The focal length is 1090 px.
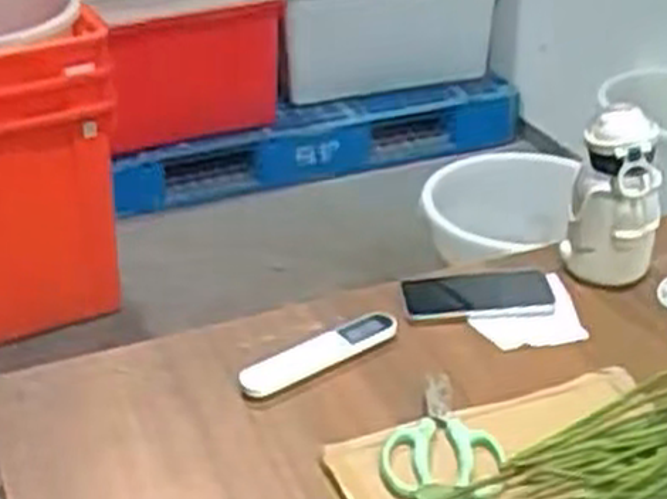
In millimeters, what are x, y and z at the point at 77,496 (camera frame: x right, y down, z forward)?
(-220, 213, 918)

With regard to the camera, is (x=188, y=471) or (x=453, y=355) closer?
(x=188, y=471)

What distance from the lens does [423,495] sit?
2.902 ft

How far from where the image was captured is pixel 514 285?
1.22m

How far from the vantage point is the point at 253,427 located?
99.6 cm

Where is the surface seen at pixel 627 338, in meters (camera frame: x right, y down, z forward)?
(0.311, 0.095, 1.158)

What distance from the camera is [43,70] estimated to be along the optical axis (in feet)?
7.25

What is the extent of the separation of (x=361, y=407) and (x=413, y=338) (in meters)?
0.16

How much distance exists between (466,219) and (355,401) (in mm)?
1584

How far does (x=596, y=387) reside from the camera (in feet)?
3.49

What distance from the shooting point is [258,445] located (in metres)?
0.97

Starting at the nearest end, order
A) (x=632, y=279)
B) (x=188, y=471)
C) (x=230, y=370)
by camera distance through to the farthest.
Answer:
1. (x=188, y=471)
2. (x=230, y=370)
3. (x=632, y=279)

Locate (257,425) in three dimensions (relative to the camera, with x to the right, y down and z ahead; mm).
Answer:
(-70, 164, 997)

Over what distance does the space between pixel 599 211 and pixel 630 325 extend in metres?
0.14

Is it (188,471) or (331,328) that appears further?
(331,328)

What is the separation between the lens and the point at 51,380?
103.4cm

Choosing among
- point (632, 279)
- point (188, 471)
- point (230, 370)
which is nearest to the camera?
point (188, 471)

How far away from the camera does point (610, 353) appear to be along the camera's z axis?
44.70 inches

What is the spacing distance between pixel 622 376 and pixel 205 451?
0.42 meters

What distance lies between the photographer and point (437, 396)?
0.98 m

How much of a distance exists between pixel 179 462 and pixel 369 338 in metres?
0.25

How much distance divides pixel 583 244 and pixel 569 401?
0.27 m
